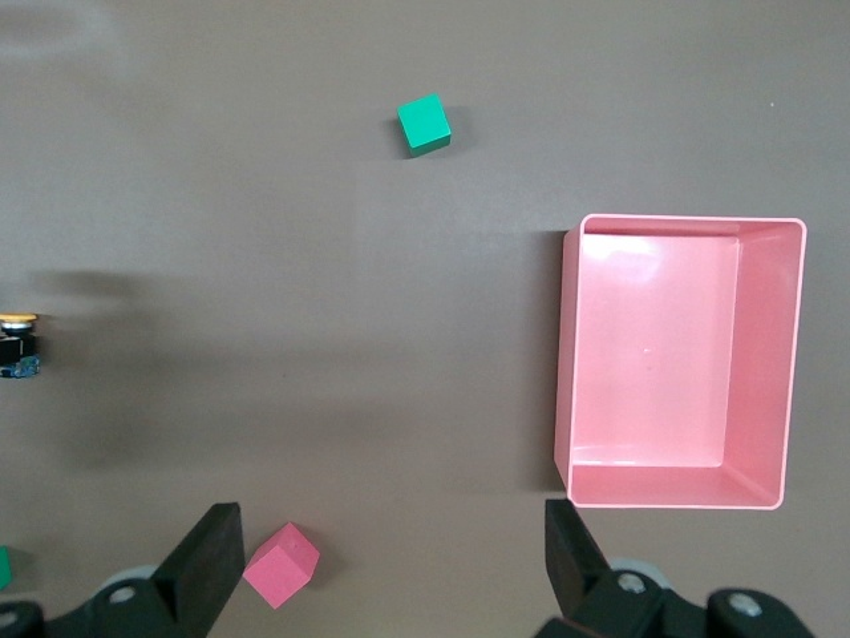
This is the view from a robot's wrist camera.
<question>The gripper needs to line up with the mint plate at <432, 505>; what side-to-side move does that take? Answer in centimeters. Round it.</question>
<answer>No mint plate in this image</answer>
<question>Approach-axis distance from fingertips to the pink bin, please. Answer in centimeters. Round it.</question>
<answer>40 centimeters</answer>
